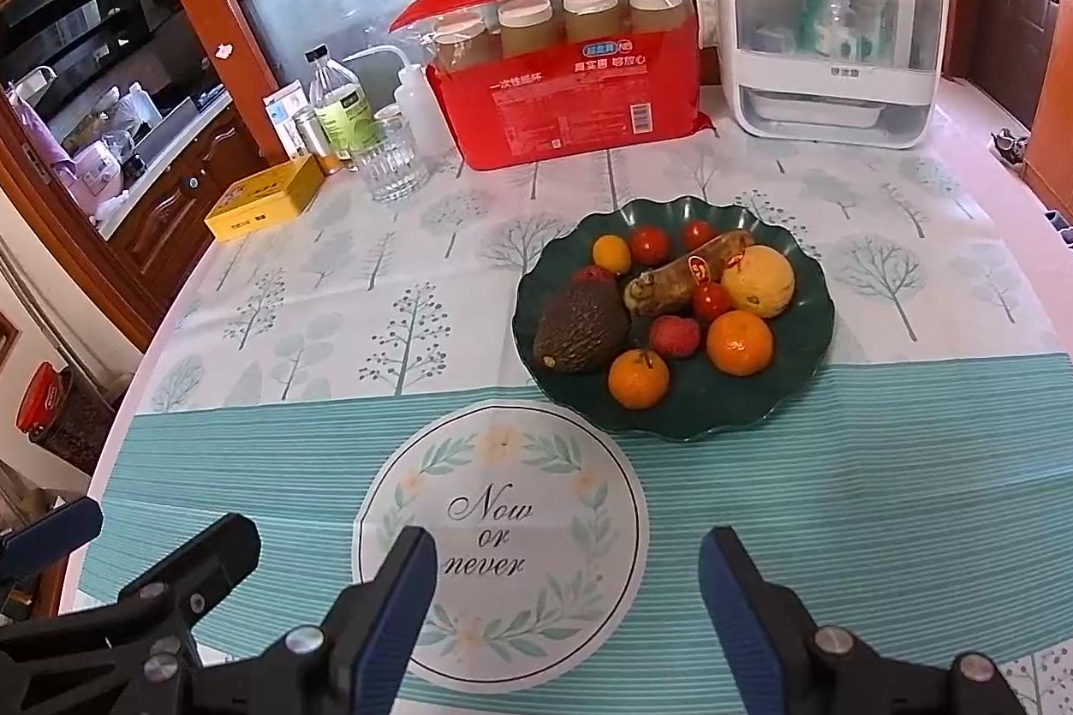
Someone told to hand over the left one of the dark avocado and the yellow round fruit located at (756, 280), as seen in this photo, gives the dark avocado. Was that wrong?
=> no
Would it be false to say the yellow round fruit located at (756, 280) is to the right of the dark avocado from the camera's view?
=> no
